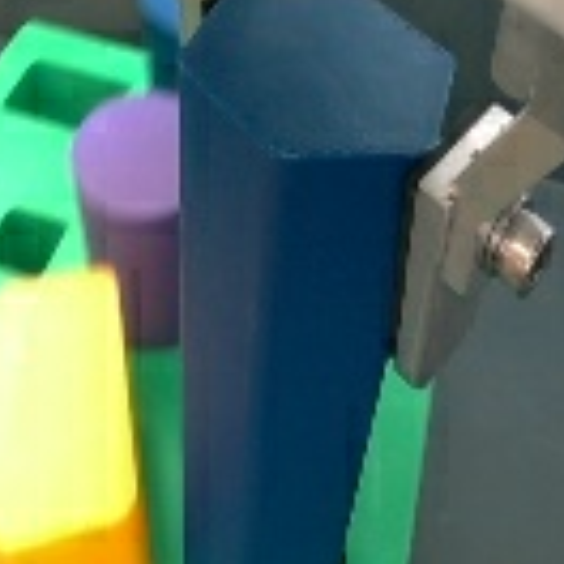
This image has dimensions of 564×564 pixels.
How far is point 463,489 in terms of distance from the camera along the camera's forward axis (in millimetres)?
281

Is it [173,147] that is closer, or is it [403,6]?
[173,147]

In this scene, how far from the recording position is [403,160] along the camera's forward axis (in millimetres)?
116

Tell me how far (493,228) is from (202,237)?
57 millimetres

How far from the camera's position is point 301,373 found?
13.8 cm

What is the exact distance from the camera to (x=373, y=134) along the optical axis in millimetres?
117

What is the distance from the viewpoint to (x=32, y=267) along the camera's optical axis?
0.976 ft

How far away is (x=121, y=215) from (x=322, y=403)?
10.3 cm

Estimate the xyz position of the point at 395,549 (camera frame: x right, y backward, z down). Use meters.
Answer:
(0.037, -0.212, 0.066)

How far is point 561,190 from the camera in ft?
1.283

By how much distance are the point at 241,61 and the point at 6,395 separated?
9.6 cm

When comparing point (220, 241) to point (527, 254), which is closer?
point (527, 254)

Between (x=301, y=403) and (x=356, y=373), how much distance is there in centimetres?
1.3

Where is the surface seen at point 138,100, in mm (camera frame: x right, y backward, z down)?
(-51, -246, -48)

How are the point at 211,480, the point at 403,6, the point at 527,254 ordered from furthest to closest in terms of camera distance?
the point at 403,6 → the point at 211,480 → the point at 527,254

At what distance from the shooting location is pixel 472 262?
0.116 metres

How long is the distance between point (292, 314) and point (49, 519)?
7.5 centimetres

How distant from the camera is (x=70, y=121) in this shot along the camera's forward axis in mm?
354

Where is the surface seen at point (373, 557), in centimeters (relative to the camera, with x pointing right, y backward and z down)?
(3.0, -21.0, 6.7)

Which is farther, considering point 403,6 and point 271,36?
point 403,6

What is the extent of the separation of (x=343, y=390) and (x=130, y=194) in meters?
0.106

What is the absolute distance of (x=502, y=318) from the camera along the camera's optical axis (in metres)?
0.335

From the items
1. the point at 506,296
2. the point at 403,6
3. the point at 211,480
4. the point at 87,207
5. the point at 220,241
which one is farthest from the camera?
the point at 403,6
